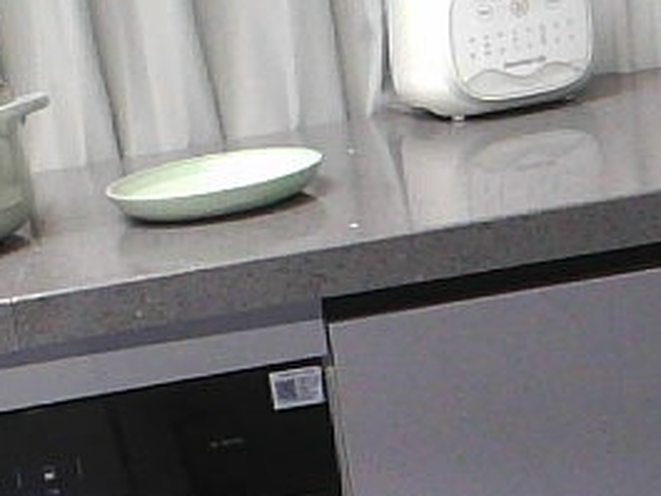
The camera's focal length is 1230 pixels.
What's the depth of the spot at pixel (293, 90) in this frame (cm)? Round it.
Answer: 152 centimeters.
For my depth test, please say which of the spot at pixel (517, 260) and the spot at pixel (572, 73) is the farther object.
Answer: The spot at pixel (572, 73).
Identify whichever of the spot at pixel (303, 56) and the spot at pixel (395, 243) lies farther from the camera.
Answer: The spot at pixel (303, 56).
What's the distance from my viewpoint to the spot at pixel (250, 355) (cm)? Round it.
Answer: 93 centimeters.
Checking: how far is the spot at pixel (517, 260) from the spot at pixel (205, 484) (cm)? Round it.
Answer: 29 centimeters.
